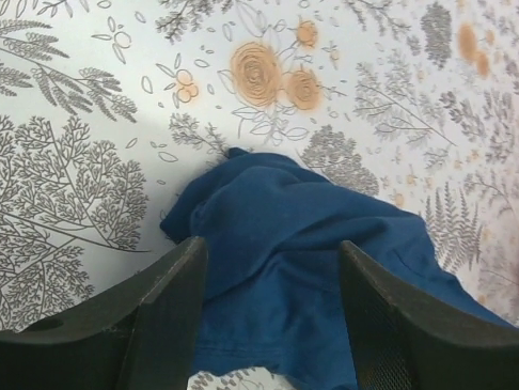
<question>how far ahead along the gripper direction is the navy cloth at x=272, y=220
Tell me briefly.</question>
<answer>Estimated 3.7 centimetres.</answer>
<question>Is the gripper's aim off the navy cloth at x=272, y=220 by no more than 2 centimetres? Write 1 for yes and 0 for no.</question>
<answer>0</answer>
